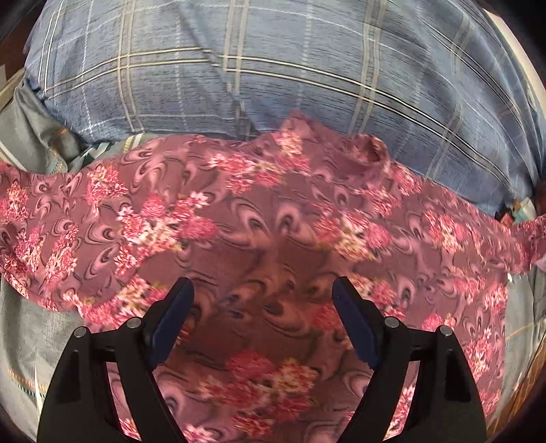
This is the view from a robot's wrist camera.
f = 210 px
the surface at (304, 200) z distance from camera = 17 cm
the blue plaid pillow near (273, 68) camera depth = 19 cm
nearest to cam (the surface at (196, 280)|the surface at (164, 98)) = the surface at (196, 280)
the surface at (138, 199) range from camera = 16 cm
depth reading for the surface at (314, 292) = 14 cm
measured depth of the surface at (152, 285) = 12 cm
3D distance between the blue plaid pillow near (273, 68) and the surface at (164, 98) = 14 cm
